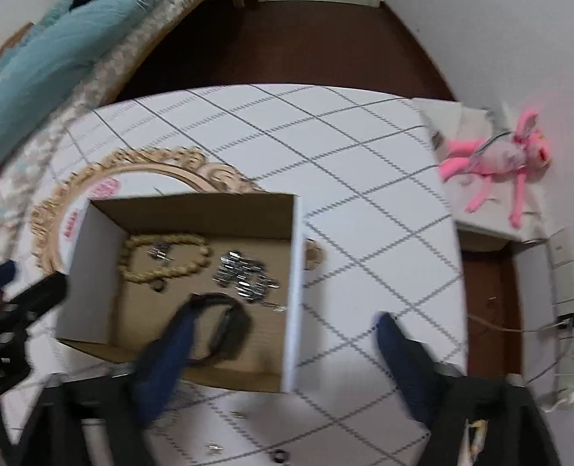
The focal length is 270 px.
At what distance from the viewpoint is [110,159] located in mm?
286

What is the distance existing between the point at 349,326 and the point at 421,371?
136 millimetres

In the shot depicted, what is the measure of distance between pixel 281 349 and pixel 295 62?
1251 mm

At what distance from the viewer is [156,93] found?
102.1 centimetres

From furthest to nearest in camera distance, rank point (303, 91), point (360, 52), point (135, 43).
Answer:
point (360, 52)
point (135, 43)
point (303, 91)

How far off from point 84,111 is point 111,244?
1.309ft

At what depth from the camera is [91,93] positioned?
394 millimetres

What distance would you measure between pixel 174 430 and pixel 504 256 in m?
0.90

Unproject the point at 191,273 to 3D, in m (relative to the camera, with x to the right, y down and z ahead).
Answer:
(-0.084, 0.035, 0.222)

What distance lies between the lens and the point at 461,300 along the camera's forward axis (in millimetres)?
205

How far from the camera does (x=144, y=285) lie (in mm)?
219

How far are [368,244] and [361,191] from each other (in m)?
0.06

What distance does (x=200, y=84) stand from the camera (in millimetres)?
1023

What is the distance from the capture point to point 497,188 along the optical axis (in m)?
0.55

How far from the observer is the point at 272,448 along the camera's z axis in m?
0.16

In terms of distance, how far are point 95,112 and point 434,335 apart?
22.15 inches

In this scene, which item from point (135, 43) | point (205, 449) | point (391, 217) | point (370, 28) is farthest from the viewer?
point (370, 28)

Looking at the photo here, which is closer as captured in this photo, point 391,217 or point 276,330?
point 276,330

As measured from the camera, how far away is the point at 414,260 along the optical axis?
8.76 inches

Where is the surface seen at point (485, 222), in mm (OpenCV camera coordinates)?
(469, -30, 502)

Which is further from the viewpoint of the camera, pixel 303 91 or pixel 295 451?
pixel 303 91

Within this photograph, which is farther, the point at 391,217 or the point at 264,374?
the point at 391,217

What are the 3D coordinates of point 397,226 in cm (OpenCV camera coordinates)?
(10.4, -0.6, 23.6)
